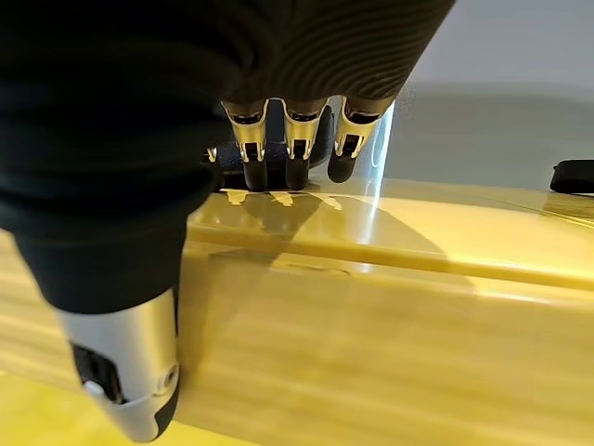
depth of the surface at [520, 339]: 7 centimeters
depth reading for the surface at [587, 283]: 7 centimeters
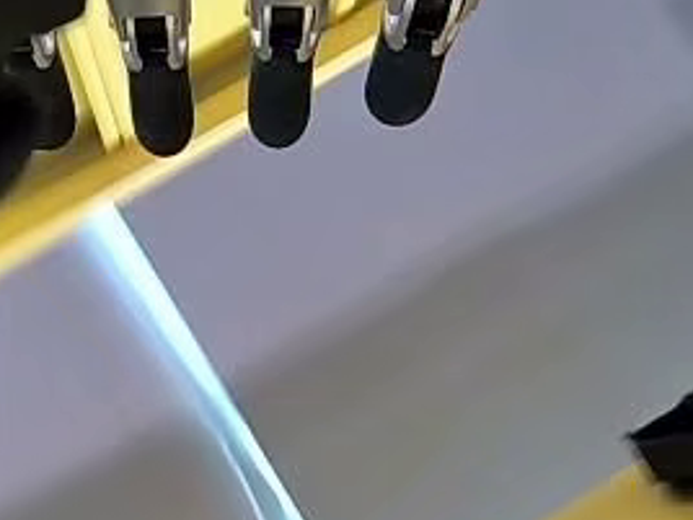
depth of the surface at [135, 314]: 88 centimeters
depth reading for the surface at [169, 47]: 17 centimeters
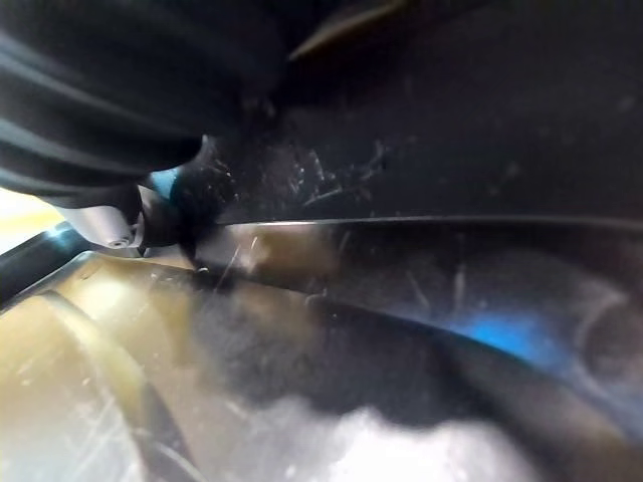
depth of the surface at [568, 282]: 7 centimeters
depth reading for the surface at [634, 72]: 6 centimeters
